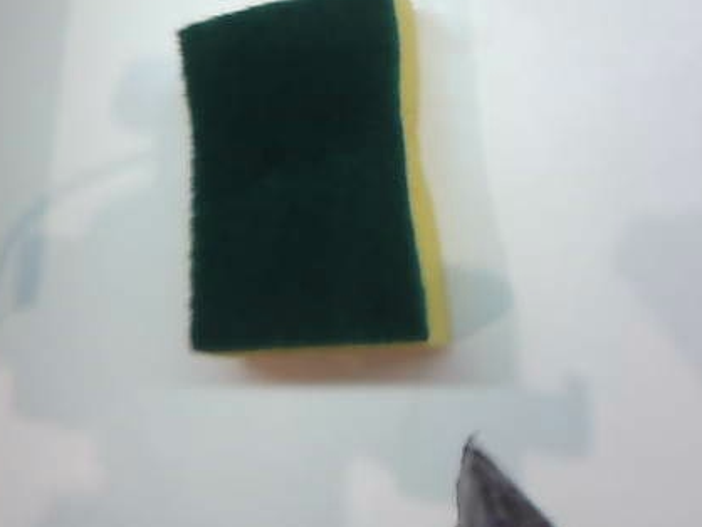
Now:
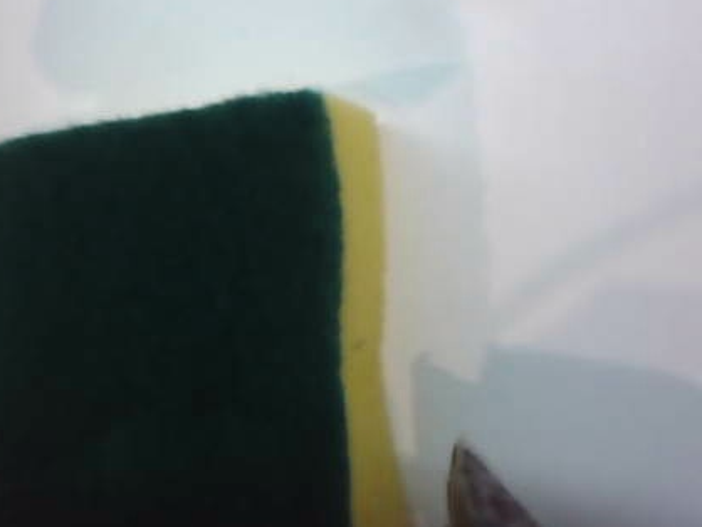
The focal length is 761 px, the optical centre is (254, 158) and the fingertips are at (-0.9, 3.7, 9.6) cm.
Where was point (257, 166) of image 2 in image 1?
[354, 17]
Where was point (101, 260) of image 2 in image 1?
[267, 78]
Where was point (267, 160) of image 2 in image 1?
[360, 12]
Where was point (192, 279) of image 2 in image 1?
[319, 82]
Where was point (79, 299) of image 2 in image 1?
[254, 100]
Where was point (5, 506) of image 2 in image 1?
[216, 227]
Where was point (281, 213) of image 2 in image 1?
[368, 40]
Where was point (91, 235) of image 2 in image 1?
[260, 65]
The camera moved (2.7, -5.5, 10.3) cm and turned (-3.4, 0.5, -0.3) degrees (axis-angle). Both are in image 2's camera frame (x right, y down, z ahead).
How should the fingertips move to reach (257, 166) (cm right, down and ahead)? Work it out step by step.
Match in image 1: (354, 17)
Lens distortion: small
Corrected for the turn = (354, 17) rotated by (3.4, -0.5, 0.3) degrees = (349, -30)
Shift in y = -30 - 166 = -196 px
Pixels from centre = -30 - 158 = -188 px
Depth = (focal length * move down - pixels from centre * move ahead) / shift = (761 * (-5.5) - (-188) * 10.3) / (-196) = (-4185.5 - (-1936.4)) / (-196) = -2249.1 / (-196) = 11.5 cm
Right of the camera = (x - centre x) * depth / focal length = (257 - 254) * 11.5 / 761 = 0.0 cm
Down from the camera = (y - centre y) * depth / focal length = (166 - 158) * 11.5 / 761 = 0.1 cm
Offset = (right, down, depth) - fingertips = (0.0, 0.1, 11.5) - (-0.9, 3.7, 9.6) = (0.9, -3.6, 1.9) cm
Between the fingers? no
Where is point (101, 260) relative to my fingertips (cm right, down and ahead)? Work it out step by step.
Match in image 1: (267, 78)
Lens distortion: small
Corrected for the turn = (267, 78) rotated by (3.4, -0.5, 0.3) degrees = (261, 32)
Shift in y = 32 - 260 = -228 px
Pixels from centre = 32 - 158 = -126 px
Depth = (focal length * move down - pixels from centre * move ahead) / shift = (761 * (-5.5) - (-126) * 10.3) / (-228) = (-4185.5 - (-1297.8)) / (-228) = -2887.7 / (-228) = 12.7 cm
Right of the camera = (x - centre x) * depth / focal length = (101 - 254) * 12.7 / 761 = -2.6 cm
Down from the camera = (y - centre y) * depth / focal length = (260 - 158) * 12.7 / 761 = 1.7 cm
Offset = (right, down, depth) - fingertips = (-2.6, 1.7, 12.7) - (-0.9, 3.7, 9.6) = (-1.7, -2.0, 3.1) cm
Between the fingers? no
